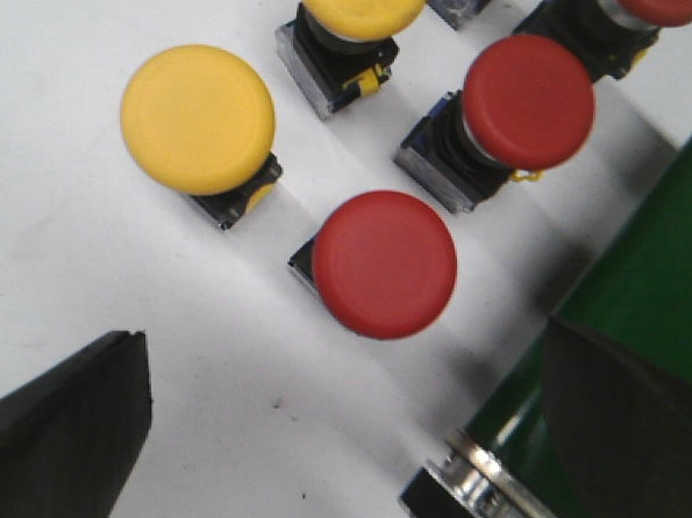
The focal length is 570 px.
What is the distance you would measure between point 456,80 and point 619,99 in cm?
7.1

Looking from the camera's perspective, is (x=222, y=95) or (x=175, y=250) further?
(x=175, y=250)

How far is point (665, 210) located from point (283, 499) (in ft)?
0.52

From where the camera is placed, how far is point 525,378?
0.16 m

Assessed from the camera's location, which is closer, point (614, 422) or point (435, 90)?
point (614, 422)

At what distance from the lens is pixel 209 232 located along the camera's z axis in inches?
8.41

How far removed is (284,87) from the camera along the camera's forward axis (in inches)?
8.73

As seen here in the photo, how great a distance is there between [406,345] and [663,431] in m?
0.15

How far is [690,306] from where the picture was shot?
0.16 m

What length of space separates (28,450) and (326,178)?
165mm

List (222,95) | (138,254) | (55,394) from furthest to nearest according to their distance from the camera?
(138,254), (222,95), (55,394)

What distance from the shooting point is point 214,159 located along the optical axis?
141 millimetres

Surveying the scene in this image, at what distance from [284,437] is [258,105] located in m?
0.12

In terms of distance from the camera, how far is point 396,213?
0.15m

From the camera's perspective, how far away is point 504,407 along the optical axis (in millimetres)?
158

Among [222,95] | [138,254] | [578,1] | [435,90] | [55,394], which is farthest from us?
[435,90]

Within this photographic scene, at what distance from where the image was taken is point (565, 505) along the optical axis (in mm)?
153

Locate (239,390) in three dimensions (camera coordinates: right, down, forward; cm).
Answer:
(-3.9, 4.8, 21.0)

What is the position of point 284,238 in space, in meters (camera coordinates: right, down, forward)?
(-0.024, -0.008, 0.217)

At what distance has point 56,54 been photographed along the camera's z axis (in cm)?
21.0

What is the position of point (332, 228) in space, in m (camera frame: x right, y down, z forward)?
(-0.004, -0.008, 0.145)

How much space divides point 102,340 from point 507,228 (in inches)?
6.81

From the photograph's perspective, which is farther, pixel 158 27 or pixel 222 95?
pixel 158 27
